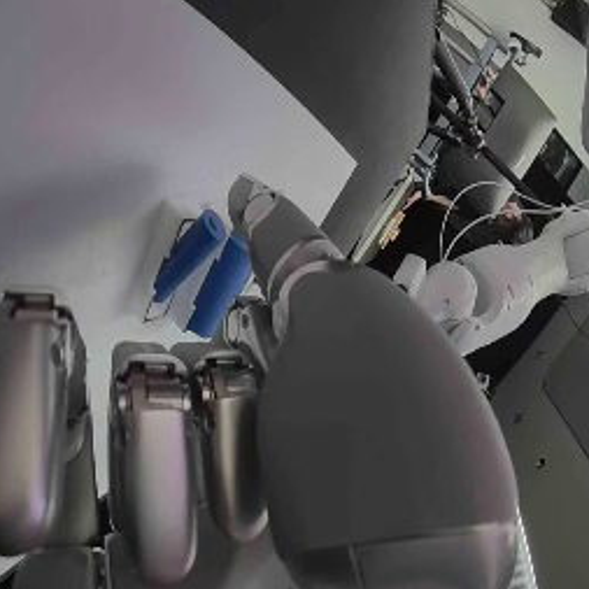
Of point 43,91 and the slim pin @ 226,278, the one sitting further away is the slim pin @ 226,278.
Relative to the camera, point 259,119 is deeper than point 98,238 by 4.6 cm.
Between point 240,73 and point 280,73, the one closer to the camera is point 240,73.
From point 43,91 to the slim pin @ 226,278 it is 12.4 cm.
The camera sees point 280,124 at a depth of 17.7 cm.
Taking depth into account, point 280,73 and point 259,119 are 2.4 cm apart.
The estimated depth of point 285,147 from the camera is 19.8 cm.
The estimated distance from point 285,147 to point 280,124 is 2.1 cm.
